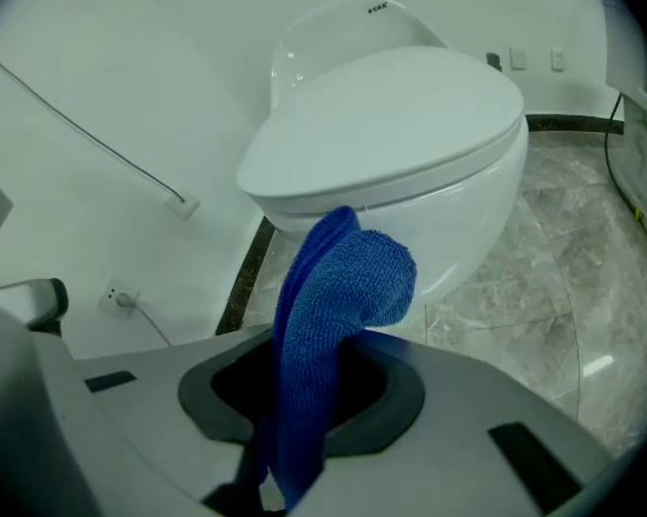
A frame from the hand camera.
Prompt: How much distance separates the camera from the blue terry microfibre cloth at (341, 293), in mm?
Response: About 82 mm.

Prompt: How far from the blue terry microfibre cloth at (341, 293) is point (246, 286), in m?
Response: Around 0.667 m, point to point.

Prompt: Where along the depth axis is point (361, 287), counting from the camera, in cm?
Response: Its depth is about 8.5 cm.

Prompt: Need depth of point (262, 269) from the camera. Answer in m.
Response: Somewhere near 0.736 m.

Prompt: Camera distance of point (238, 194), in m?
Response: The camera is 0.669 m from point (238, 194).

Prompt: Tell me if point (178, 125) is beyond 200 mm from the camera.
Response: yes

